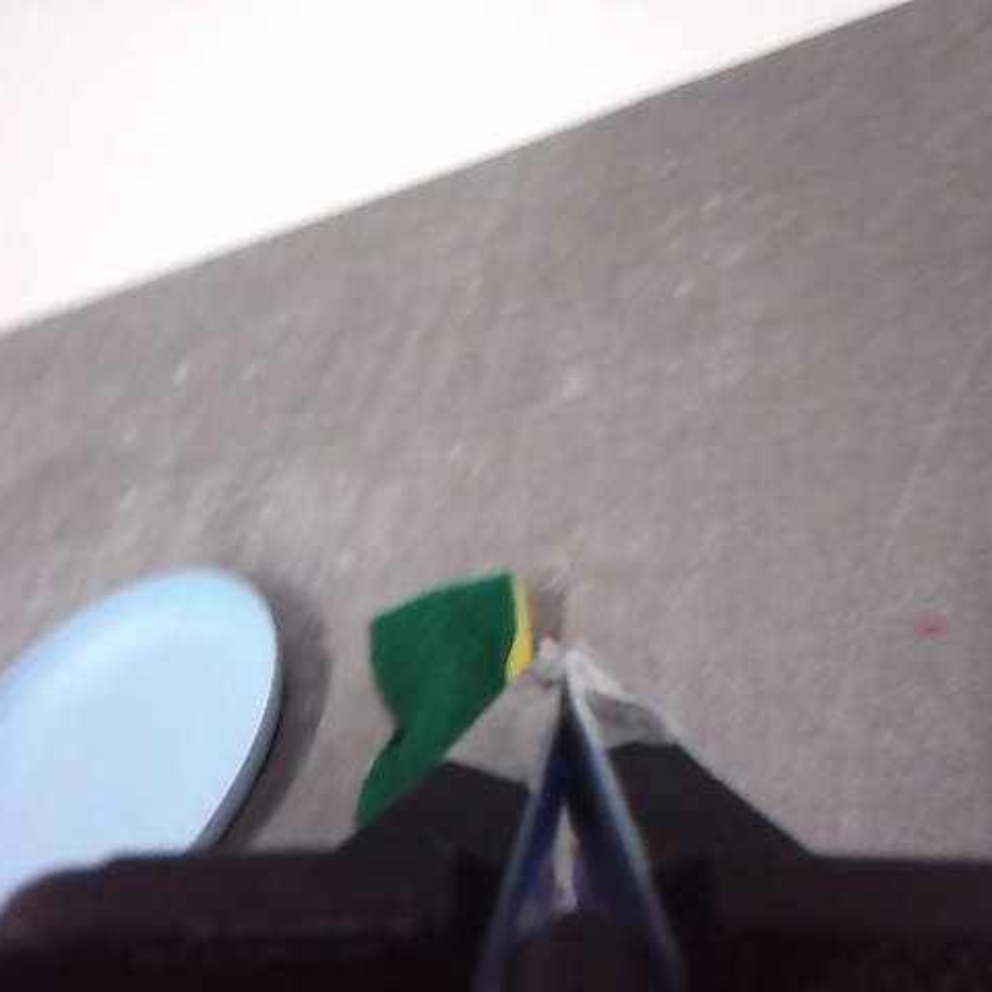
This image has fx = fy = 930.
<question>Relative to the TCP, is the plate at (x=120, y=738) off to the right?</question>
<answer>no</answer>
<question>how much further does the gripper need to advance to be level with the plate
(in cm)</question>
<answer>roughly 27.8cm</answer>
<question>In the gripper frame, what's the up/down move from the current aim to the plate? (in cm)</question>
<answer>20.5cm down</answer>
